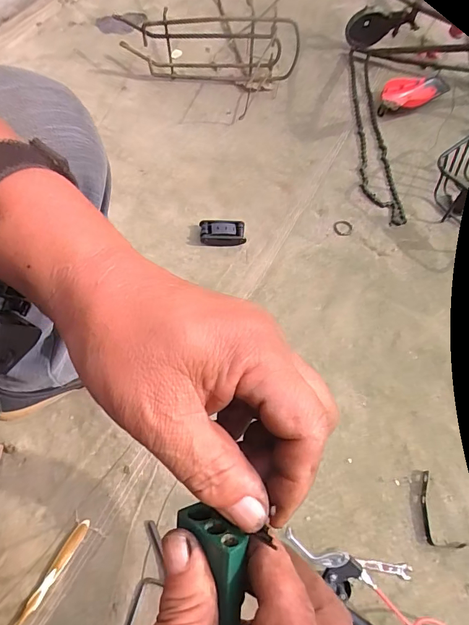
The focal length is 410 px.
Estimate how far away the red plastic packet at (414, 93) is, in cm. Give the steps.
Edges: (380, 94), (448, 89)
Physical size ≈ 15.0 cm
Size in the image = √((448 - 380)² + (94 - 89)²) = 68 px
Distance = focal length × physical size / size in the image = 410 × 15.0 / 68 = 90.4 cm
